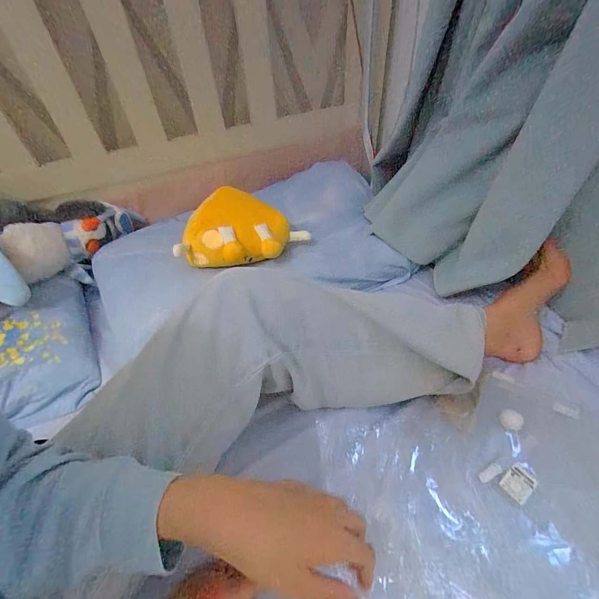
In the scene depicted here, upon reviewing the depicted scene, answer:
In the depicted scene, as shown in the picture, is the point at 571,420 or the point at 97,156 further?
the point at 97,156

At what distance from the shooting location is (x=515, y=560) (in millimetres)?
344

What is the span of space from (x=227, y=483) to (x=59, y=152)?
2.599ft

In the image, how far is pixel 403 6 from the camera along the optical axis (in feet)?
1.616

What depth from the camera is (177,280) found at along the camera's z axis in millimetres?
584

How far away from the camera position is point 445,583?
1.097ft

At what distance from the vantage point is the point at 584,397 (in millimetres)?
468

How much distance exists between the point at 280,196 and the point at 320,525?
0.755m

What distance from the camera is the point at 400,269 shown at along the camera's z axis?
0.657 metres

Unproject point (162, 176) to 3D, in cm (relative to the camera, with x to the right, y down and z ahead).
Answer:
(-34.0, -30.6, 77.6)

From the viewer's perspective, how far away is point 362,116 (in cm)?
71.7

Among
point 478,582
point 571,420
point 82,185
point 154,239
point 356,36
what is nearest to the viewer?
point 478,582

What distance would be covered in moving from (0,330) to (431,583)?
721 mm

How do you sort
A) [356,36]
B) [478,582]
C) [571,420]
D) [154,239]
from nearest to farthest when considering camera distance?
1. [478,582]
2. [571,420]
3. [356,36]
4. [154,239]

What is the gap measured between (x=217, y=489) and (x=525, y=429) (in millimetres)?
428

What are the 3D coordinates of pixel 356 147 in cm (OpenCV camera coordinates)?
(14.5, -38.8, 79.8)

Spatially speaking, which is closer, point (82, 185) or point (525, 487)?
point (525, 487)

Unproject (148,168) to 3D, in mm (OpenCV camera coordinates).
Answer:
(-365, -317, 756)

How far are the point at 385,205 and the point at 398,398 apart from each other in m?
0.394

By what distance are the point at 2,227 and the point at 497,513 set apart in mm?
867

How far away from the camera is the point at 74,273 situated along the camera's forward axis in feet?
2.172

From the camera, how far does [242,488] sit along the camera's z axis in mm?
261

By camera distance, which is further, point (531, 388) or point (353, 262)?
point (353, 262)
